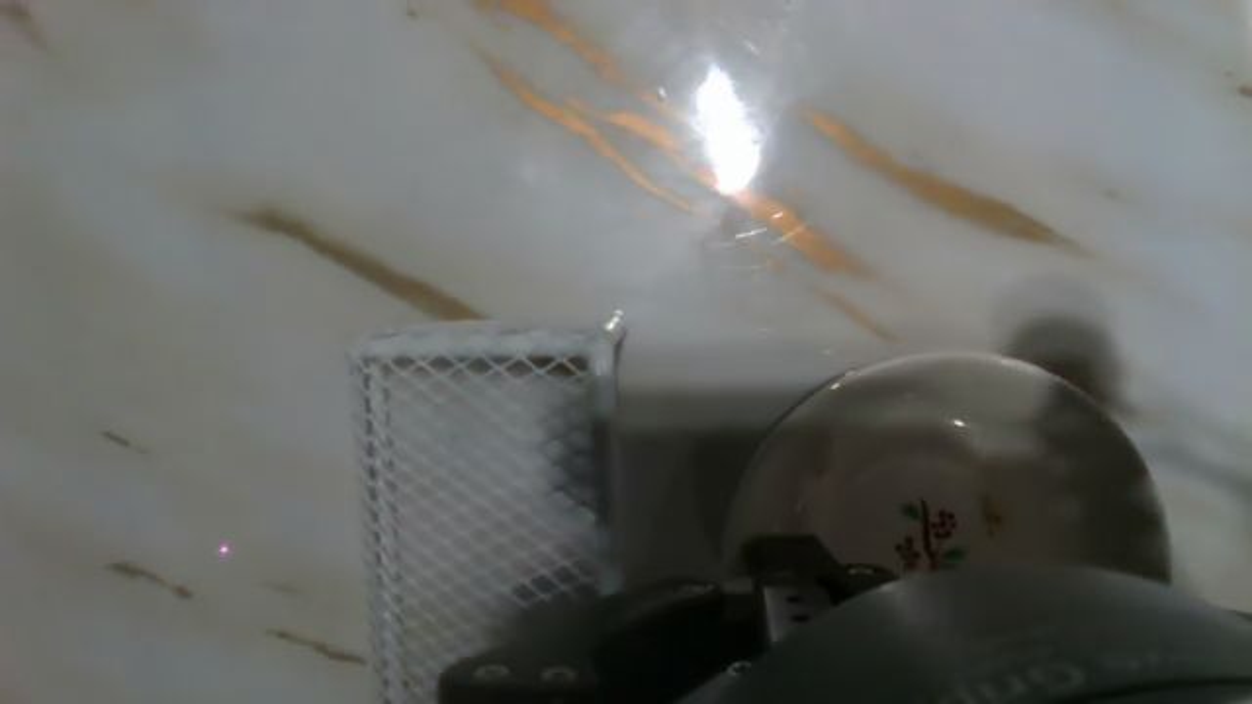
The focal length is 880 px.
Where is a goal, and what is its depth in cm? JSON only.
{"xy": [486, 497], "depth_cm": 22.4}
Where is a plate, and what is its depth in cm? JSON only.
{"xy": [947, 497], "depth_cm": 20.9}
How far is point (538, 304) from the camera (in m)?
0.221
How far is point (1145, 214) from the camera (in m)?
0.216
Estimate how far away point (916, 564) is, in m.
0.209
